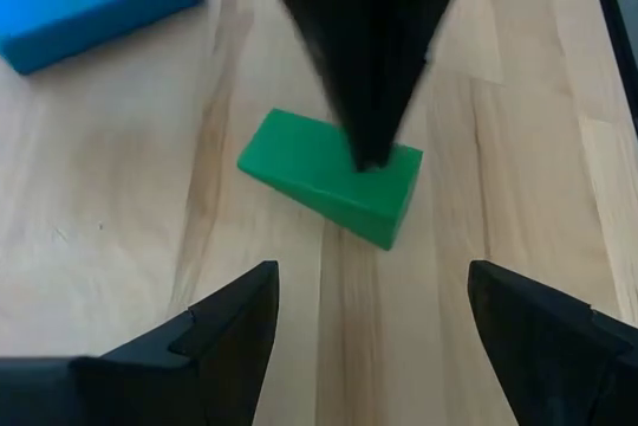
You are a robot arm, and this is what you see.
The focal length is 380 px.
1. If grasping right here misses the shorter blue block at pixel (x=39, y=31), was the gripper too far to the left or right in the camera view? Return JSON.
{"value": "right"}
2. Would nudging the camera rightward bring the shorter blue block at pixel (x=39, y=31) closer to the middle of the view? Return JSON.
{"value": "no"}
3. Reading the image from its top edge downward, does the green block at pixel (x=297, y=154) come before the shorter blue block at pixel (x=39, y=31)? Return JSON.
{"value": "no"}
